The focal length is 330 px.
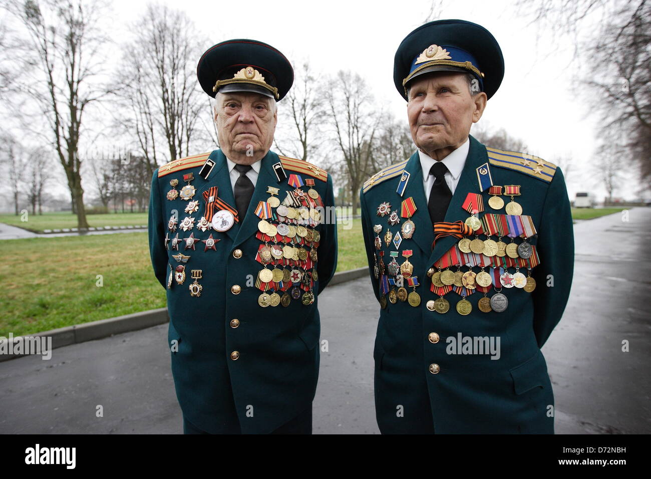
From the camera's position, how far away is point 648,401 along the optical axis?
3029mm

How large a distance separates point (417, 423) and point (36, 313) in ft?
18.1

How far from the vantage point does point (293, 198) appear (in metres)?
1.97

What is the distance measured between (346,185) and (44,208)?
69746 millimetres

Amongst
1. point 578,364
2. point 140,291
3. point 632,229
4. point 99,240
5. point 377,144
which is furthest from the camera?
point 377,144

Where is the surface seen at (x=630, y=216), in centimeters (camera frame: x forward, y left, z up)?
(4059, -3703, 277)

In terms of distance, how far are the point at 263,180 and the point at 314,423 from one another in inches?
82.3

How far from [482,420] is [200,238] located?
160 centimetres

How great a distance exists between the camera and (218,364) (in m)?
1.69

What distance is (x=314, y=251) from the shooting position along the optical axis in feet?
6.75

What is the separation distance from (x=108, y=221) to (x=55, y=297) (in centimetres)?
2863

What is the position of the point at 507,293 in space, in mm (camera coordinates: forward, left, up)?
(1521, -829, -248)

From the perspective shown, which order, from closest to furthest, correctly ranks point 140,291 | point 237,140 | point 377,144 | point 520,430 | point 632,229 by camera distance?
point 520,430
point 237,140
point 140,291
point 632,229
point 377,144

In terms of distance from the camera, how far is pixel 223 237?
1.77m

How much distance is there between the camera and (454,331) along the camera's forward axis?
1.48 meters

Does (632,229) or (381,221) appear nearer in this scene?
(381,221)

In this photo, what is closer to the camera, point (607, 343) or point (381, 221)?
point (381, 221)

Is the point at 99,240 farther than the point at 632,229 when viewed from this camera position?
No

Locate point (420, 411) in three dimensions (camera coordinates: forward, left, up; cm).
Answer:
(163, -46, -84)

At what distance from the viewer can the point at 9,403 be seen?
2.92m

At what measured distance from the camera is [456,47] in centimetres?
163

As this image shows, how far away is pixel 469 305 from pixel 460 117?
864 millimetres

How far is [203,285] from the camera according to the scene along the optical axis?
1721 mm
